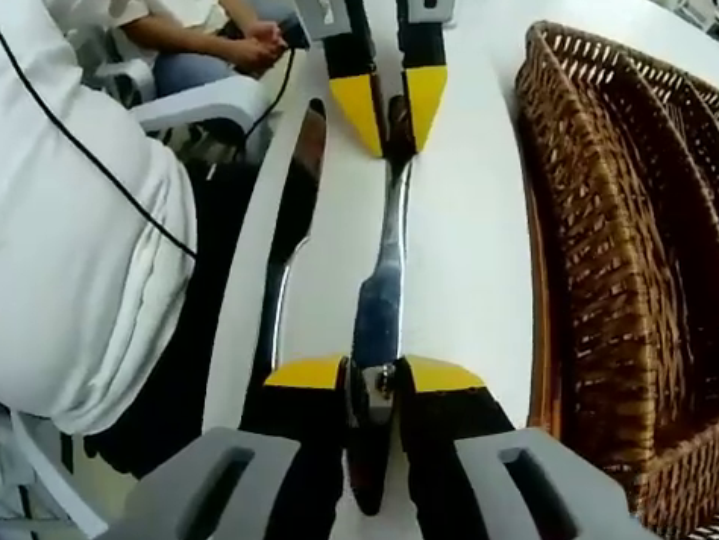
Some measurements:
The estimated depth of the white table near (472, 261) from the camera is 141 mm.
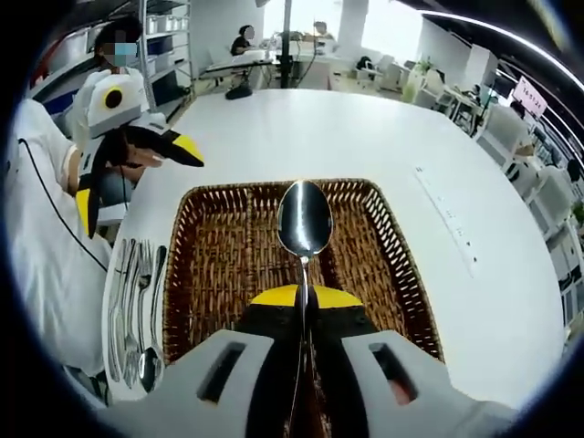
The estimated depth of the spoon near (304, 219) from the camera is 155 mm.
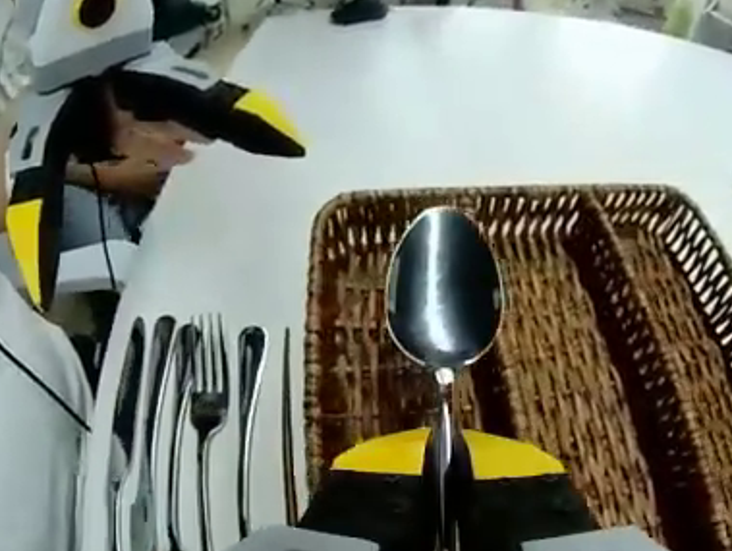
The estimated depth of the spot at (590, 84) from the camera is 412 mm.
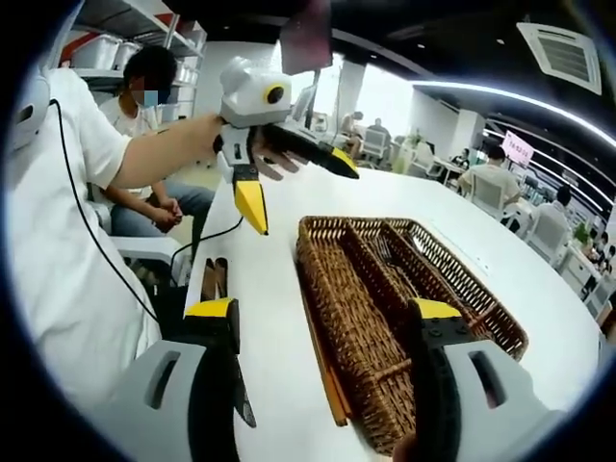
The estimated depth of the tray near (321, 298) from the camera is 216 mm.
